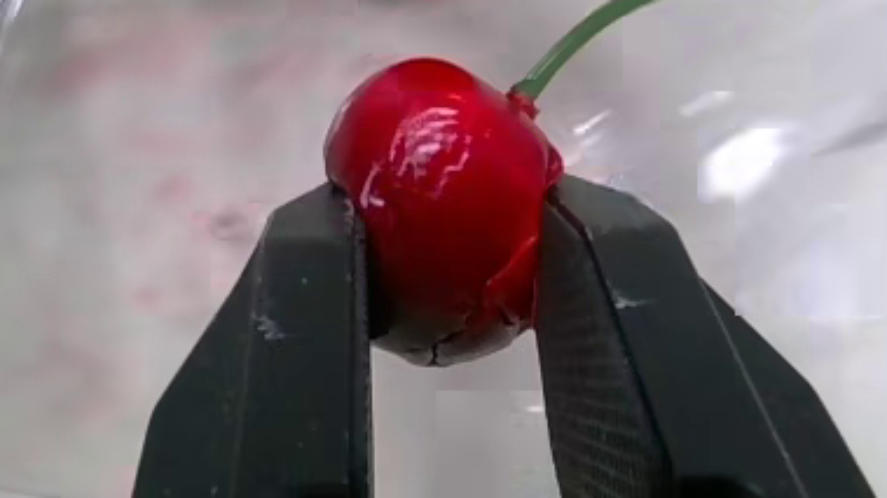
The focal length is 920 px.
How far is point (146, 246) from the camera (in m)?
0.170
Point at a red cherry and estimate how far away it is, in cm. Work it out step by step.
Position in the image: (445, 164)
Opposite edges: (411, 61), (499, 348)
Size in pixels = sqrt((499 - 411)**2 + (348 - 61)**2) = 300 px
True size ~ 3.1 cm
Depth = focal length * true size / size in pixels = 920 * 3.1 / 300 = 9.5 cm
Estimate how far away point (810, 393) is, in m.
0.066
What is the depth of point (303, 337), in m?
0.068
